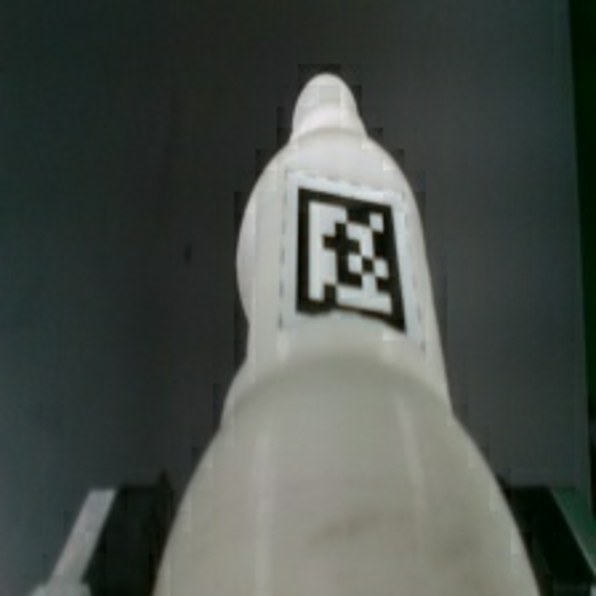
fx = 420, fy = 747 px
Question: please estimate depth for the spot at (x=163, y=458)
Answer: 20.6 centimeters.

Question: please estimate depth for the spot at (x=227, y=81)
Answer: 23.2 centimeters.

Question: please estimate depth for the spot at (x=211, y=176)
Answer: 22.5 centimeters.

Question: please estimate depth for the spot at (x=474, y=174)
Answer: 25.7 centimeters.

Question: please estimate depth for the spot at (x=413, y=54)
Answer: 25.7 centimeters.

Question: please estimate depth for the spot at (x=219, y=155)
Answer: 22.7 centimeters.

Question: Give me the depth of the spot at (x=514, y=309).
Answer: 25.3 centimeters.

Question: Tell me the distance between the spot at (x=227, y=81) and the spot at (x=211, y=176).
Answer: 3.3 centimeters.

